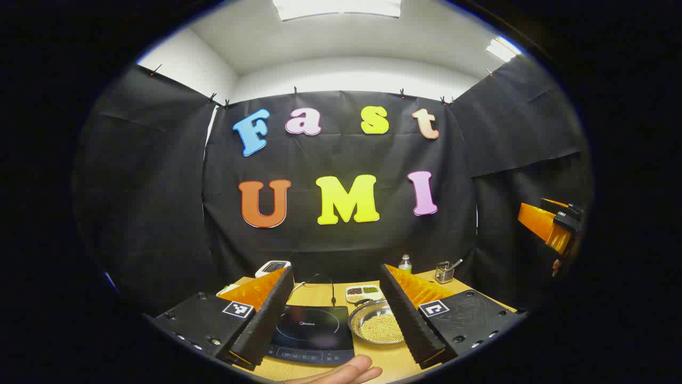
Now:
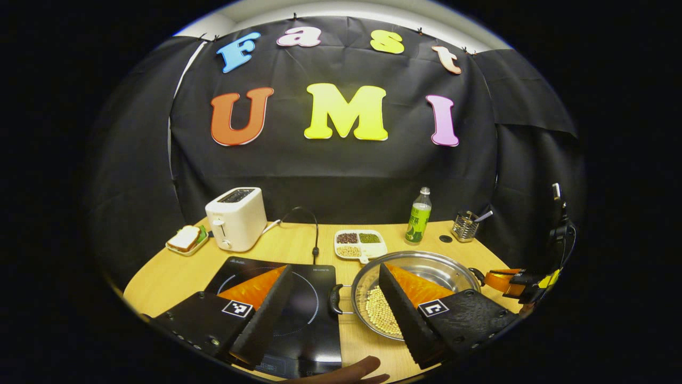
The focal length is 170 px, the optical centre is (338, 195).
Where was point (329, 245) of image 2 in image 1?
[342, 295]
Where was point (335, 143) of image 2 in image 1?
[340, 226]
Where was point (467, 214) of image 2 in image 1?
[445, 263]
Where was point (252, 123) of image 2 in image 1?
[276, 211]
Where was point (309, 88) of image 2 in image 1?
[317, 182]
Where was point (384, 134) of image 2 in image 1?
[376, 216]
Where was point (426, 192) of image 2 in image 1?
[406, 257]
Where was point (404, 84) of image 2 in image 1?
[390, 165]
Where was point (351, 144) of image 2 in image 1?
[353, 225]
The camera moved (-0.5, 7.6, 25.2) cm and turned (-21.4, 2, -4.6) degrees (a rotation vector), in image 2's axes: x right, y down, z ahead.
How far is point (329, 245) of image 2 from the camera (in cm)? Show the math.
In image 1: (342, 295)
Lens distortion: too large to triangulate
Depth by eye ≈ 47.7 cm
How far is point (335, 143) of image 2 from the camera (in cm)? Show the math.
In image 1: (340, 226)
Lens distortion: too large to triangulate
Depth by eye ≈ 61.5 cm
